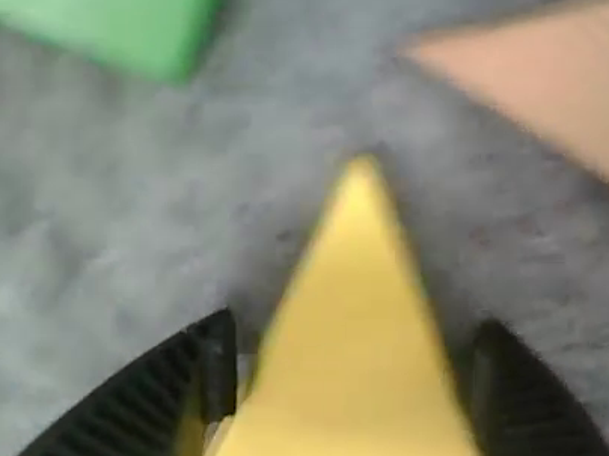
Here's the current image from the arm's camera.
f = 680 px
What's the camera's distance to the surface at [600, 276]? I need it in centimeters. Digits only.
12
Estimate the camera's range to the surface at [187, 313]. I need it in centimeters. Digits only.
12
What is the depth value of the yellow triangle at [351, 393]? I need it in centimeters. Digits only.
12
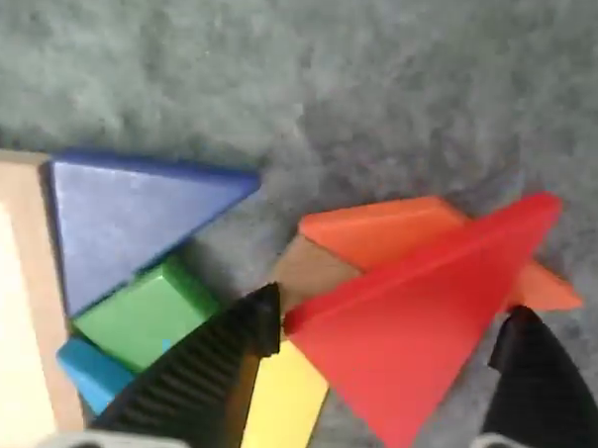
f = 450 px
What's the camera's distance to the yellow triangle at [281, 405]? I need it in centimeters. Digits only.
14
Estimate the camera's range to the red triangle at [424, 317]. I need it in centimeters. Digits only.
11
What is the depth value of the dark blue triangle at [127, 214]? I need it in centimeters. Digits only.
11
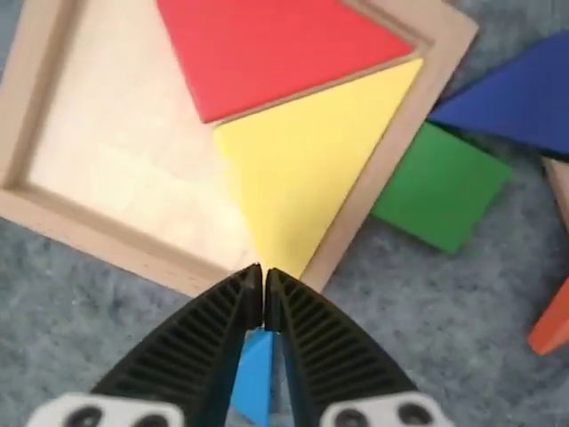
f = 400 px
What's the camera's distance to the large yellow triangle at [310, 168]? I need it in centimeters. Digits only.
13
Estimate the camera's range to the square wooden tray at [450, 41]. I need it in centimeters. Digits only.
12
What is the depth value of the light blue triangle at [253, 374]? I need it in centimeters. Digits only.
16
